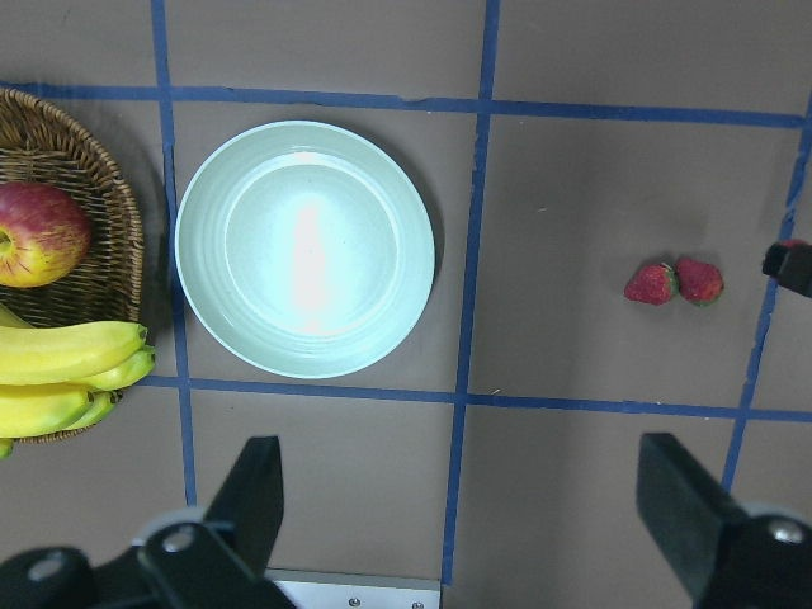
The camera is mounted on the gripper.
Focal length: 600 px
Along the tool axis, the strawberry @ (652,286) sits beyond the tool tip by 0.30 metres.
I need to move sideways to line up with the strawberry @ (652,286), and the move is 0.16 metres to the right.
